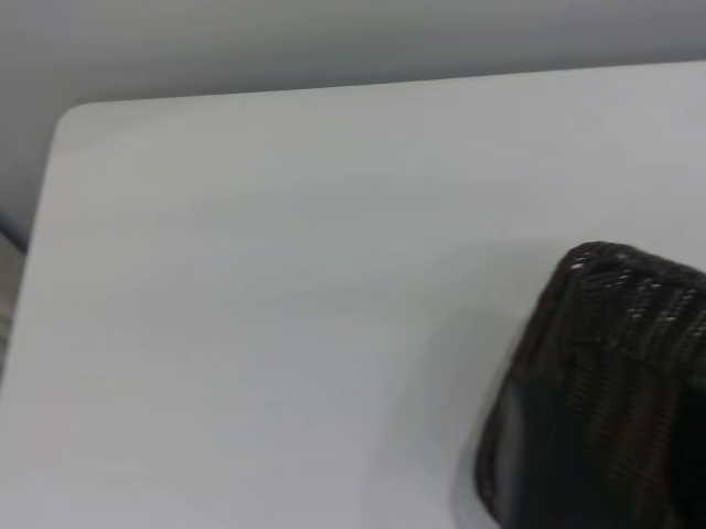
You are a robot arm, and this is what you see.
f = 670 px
Depth estimate for point (400,308), please. No need to be exact. Answer: about 542 millimeters
Estimate the distance from the camera to point (368,398). No need to be exact. Answer: about 508 millimeters
Find the distance between point (25,40) and the camera. No need to be exact. Answer: about 635 millimeters
